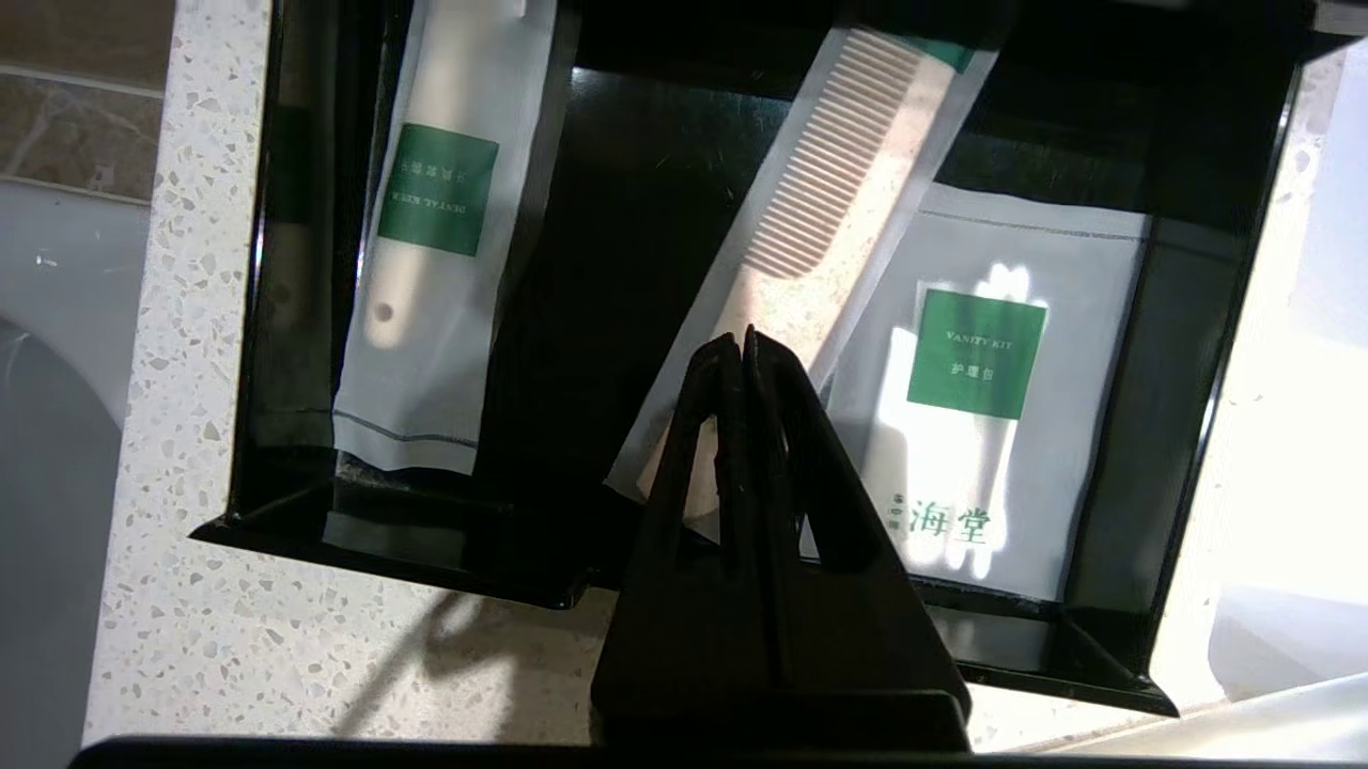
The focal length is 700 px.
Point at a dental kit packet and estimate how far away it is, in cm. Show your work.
Pixel: (439, 214)
Opposite edges: (374, 218), (509, 242)
Size in the image = √((509 − 374)² + (242 − 218)²) = 137 px
Actual size ≈ 3.5 cm
Distance from the camera = focal length × actual size ÷ size in the image = 700 × 3.5 ÷ 137 = 17.9 cm
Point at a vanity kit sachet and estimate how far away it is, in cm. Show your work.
Pixel: (984, 385)
Opposite edges: (924, 575), (1013, 198)
Size in the image = √((1013 − 924)² + (575 − 198)²) = 387 px
Actual size ≈ 9.7 cm
Distance from the camera = focal length × actual size ÷ size in the image = 700 × 9.7 ÷ 387 = 17.5 cm
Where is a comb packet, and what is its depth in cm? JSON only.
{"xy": [834, 192], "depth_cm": 17.2}
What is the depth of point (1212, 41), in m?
0.138
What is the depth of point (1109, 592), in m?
0.161
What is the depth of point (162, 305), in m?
0.200
